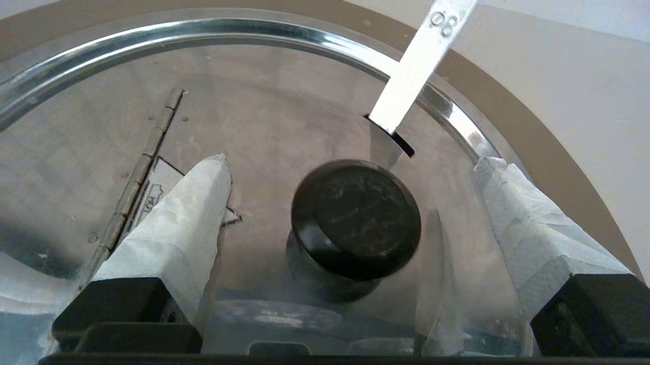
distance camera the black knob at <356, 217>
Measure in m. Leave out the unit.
0.106

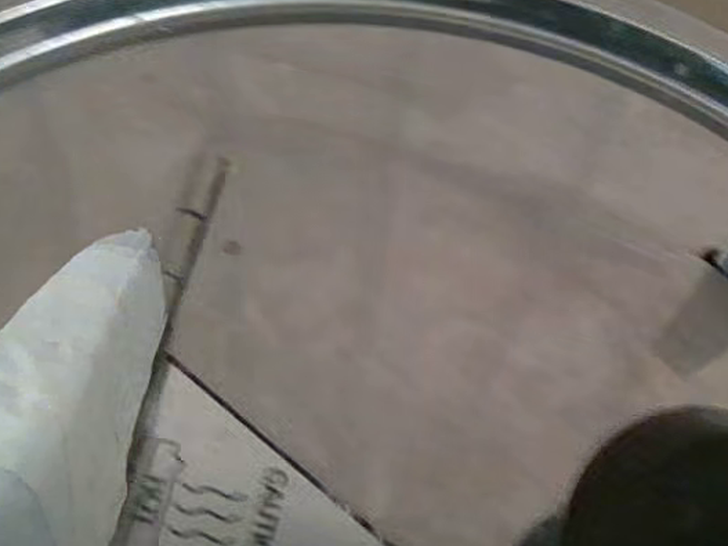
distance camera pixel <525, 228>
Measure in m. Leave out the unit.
0.156

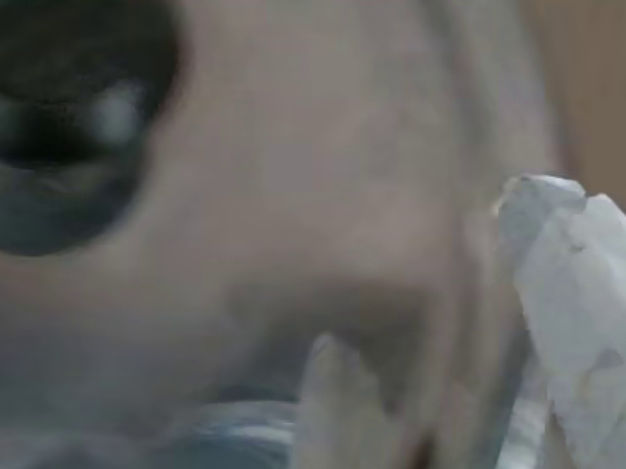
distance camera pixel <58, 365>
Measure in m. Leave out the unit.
0.141

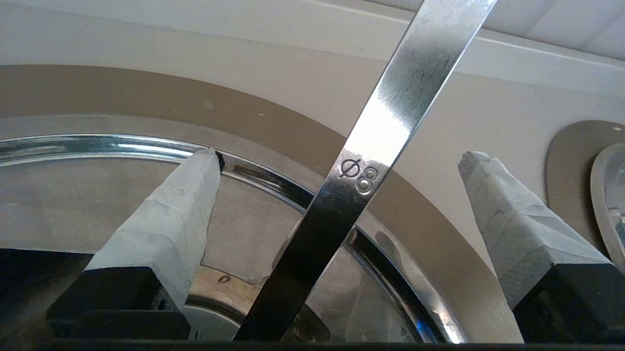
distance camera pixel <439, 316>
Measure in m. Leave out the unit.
0.126

